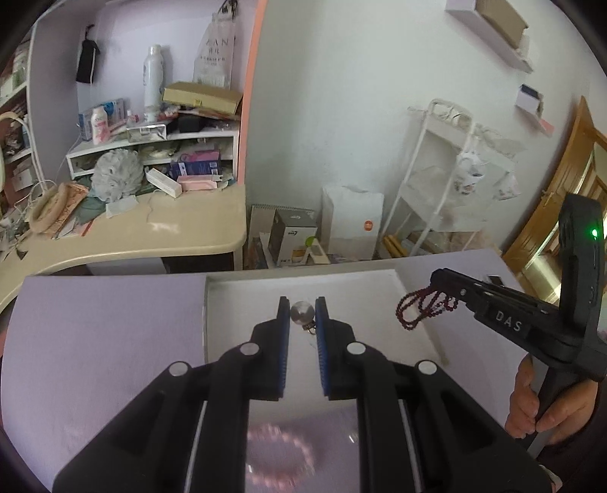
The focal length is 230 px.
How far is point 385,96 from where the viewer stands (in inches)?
24.45

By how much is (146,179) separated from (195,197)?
0.157 metres

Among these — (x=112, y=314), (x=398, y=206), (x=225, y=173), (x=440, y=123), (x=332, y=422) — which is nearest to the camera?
(x=332, y=422)

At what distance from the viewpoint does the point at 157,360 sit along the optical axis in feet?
0.691

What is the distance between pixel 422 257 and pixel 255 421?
41.4 centimetres

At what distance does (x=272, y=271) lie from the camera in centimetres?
31.7

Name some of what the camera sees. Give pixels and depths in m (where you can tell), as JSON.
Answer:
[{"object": "pale tray", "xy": [242, 303], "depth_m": 0.289}, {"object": "small silver ball pendant", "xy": [302, 311], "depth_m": 0.124}, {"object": "dark red bead necklace", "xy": [421, 305]}, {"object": "blurred pink bead bracelet", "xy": [280, 460]}, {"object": "lilac table", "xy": [106, 334]}]

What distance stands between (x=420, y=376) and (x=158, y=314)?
0.985 ft

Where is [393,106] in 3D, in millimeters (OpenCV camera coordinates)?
(311, -484, 651)

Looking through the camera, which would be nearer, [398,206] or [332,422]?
[332,422]

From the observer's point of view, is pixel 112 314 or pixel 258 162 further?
pixel 258 162

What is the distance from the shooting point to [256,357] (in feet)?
0.230

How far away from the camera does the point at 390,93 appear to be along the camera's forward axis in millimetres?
613

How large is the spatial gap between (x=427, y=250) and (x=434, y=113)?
58.8 centimetres

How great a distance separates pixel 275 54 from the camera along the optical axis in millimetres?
485

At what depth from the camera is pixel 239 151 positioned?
45.8 cm

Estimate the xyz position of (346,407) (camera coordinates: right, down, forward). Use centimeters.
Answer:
(5.0, 18.0, 21.6)

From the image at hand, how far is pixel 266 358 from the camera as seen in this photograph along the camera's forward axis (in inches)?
2.86
